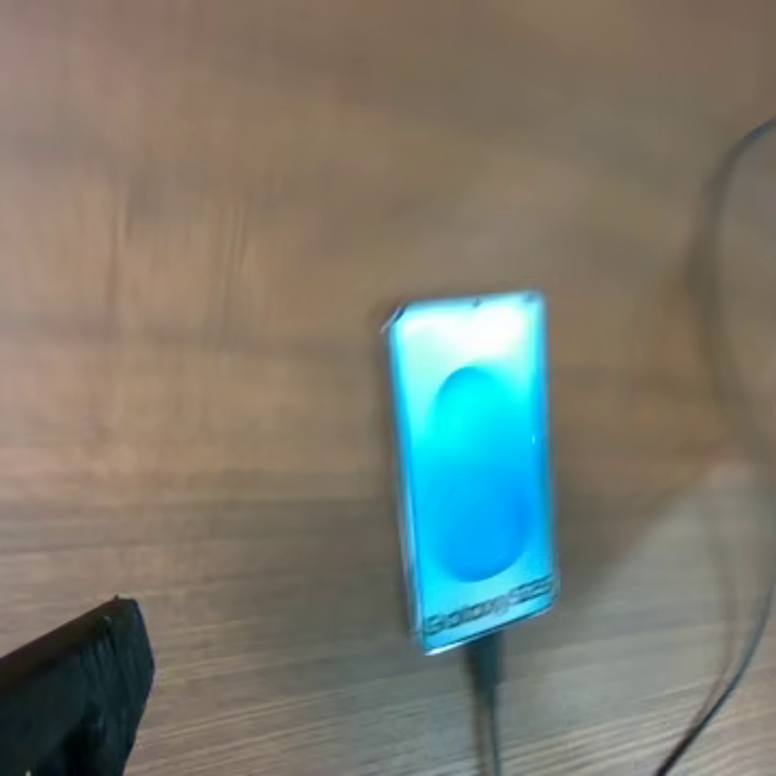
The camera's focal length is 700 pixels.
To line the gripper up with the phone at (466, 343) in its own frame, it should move 1.1 cm left and 3.8 cm down.
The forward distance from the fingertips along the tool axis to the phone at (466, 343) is 19.7 cm.
